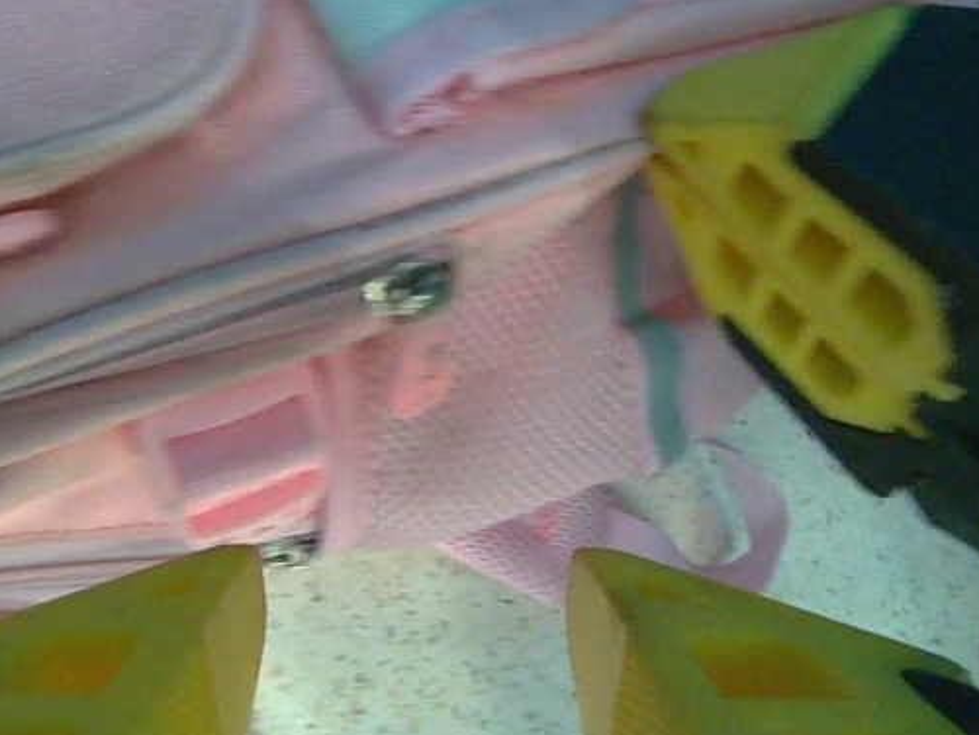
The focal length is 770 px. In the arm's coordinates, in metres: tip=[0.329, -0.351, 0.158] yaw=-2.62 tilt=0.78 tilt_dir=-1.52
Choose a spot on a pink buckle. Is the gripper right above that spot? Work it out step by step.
Pink buckle: at (235, 455)
Where the gripper would land: (277, 539)
Error right in the image ≈ -0.012 m
Error up in the image ≈ 0.016 m
Image right, in the arm's axes = (cos(yaw), sin(yaw)) = (cos(-2.62), sin(-2.62)) = (-0.867, -0.498)
Image up, in the arm's axes = (-sin(yaw), cos(yaw)) = (0.498, -0.867)
Move = error right × image right + error up × image up = -0.012 × (-0.867, -0.498) + 0.016 × (0.498, -0.867) = (0.018, -0.008) m
Target = tip + move = (0.329, -0.351) + (0.018, -0.008) = (0.347, -0.359) m
Distance to move = √(0.018² + (-0.008)²) = 0.01970 m
Lined up (within 0.02 m)? 0.01970 < 0.02, so yes
